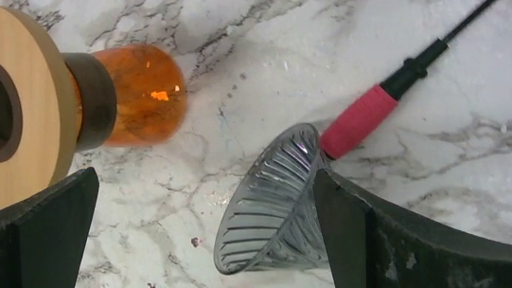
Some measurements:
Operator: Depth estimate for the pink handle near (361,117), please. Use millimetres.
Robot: Roughly 233 millimetres.
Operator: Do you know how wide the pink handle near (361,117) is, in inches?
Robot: Best guess: 0.8 inches.
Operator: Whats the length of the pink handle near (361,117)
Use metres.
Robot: It comes to about 0.052 metres.
